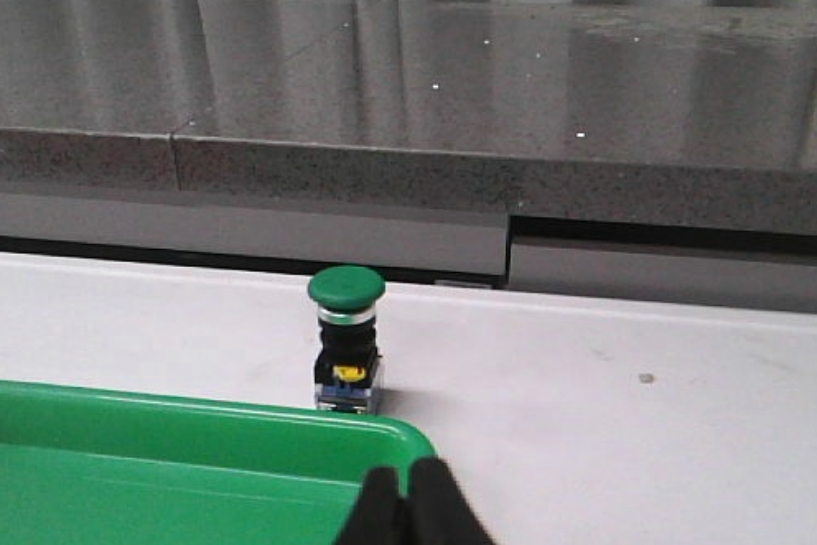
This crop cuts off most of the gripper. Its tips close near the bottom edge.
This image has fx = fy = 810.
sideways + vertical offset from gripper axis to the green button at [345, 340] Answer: 31 mm to the left, 85 mm down.
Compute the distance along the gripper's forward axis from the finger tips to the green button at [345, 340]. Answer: Approximately 268 mm.
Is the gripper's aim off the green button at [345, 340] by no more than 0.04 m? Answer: no
